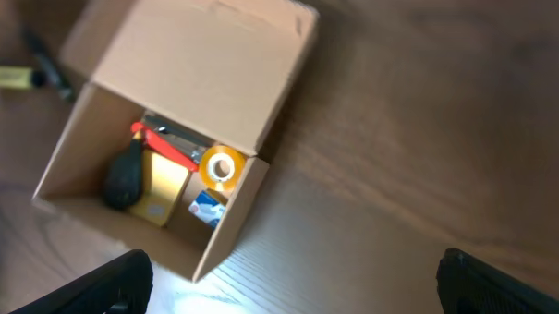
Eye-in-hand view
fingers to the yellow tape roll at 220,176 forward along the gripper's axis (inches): 10.4
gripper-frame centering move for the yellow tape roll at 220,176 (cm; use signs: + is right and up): (-8.9, -10.2)
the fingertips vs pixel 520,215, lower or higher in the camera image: lower
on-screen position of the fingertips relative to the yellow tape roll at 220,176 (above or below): below
